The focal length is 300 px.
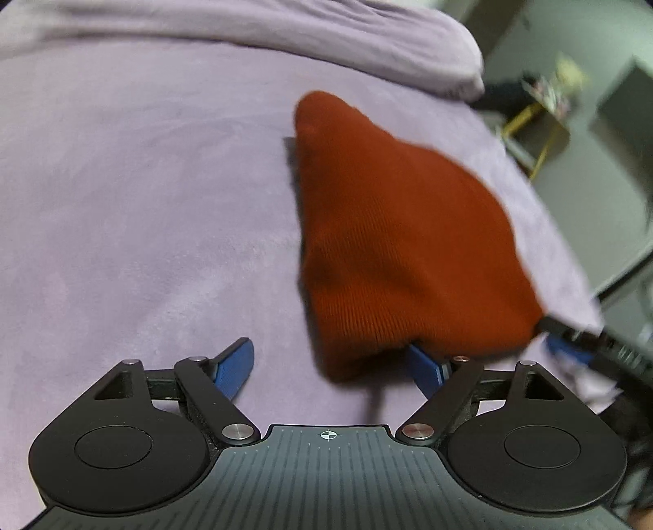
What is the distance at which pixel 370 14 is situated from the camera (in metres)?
0.57

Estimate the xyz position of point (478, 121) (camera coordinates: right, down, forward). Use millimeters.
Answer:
(396, -389, 658)

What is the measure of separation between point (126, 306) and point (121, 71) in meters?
0.37

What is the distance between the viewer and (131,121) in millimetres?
237

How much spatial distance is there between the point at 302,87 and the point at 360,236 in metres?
0.35

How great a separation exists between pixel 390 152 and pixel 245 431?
0.18 meters

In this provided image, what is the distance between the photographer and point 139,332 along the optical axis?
0.14m

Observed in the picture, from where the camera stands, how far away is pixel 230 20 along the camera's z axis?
397 mm

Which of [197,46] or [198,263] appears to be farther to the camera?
[197,46]

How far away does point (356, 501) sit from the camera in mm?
42

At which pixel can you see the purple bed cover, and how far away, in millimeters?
(143, 204), 190 millimeters

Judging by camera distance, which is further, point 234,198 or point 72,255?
point 234,198

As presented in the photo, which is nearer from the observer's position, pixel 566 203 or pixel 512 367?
pixel 512 367

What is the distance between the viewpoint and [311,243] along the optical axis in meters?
0.18

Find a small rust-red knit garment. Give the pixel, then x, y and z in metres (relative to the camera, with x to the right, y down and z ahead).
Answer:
(400, 245), at (0.037, -0.013, 0.151)

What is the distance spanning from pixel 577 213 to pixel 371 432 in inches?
82.61

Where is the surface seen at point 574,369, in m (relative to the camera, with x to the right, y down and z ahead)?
(0.286, 0.115, 0.252)

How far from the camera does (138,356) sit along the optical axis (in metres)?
0.14

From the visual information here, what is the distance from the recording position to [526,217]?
416mm
